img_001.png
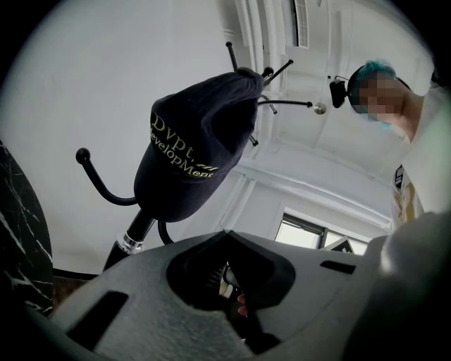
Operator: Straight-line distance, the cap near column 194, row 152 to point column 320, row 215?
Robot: 2.17 m
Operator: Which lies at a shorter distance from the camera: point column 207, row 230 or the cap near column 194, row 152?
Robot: the cap near column 194, row 152
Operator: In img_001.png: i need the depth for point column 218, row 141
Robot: 0.08 m
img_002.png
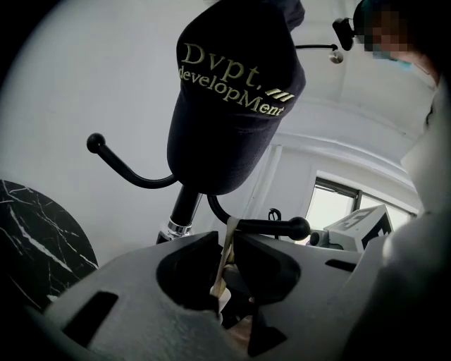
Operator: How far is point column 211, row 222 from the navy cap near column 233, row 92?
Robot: 1.47 m
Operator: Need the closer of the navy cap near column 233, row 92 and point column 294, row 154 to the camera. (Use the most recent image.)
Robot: the navy cap near column 233, row 92
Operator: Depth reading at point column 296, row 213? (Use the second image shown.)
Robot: 1.26 m
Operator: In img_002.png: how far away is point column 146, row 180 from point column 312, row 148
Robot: 1.68 m
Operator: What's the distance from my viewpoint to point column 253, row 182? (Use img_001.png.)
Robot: 1.68 m
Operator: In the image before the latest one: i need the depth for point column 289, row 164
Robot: 1.72 m
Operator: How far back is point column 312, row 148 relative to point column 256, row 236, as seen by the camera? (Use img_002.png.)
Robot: 1.06 m
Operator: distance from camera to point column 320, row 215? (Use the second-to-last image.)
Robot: 1.40 m
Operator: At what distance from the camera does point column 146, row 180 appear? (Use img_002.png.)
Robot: 0.11 m
